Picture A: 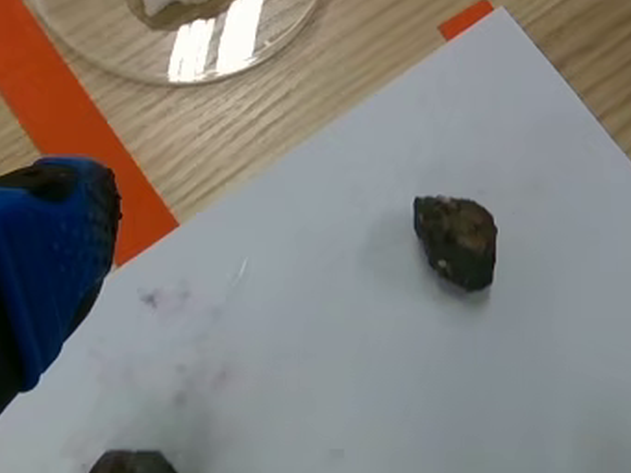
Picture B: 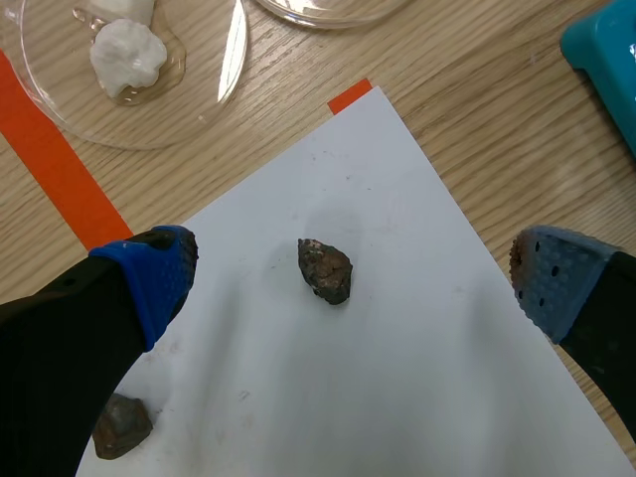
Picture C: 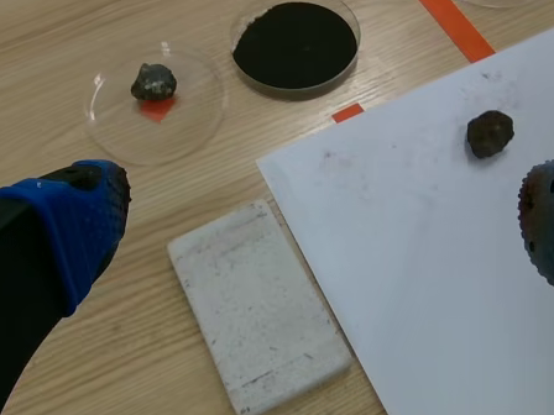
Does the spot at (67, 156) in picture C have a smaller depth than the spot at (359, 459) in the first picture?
no

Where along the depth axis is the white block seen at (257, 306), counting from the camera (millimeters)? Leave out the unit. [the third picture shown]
253

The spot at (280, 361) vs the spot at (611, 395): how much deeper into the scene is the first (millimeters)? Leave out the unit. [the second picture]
84

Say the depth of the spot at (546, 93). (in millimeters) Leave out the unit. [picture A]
213

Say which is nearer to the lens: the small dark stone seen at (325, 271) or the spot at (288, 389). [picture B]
small dark stone seen at (325, 271)

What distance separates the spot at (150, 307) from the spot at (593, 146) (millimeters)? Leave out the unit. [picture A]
135

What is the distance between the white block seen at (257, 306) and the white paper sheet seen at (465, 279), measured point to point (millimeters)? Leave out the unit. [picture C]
113

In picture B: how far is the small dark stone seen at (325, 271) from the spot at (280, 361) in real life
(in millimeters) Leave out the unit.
49

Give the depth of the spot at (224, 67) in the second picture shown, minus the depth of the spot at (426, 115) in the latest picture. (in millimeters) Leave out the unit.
-148

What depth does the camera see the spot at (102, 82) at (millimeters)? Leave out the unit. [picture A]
210

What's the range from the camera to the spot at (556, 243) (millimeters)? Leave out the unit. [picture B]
91

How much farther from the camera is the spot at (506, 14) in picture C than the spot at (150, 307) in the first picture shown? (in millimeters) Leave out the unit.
134

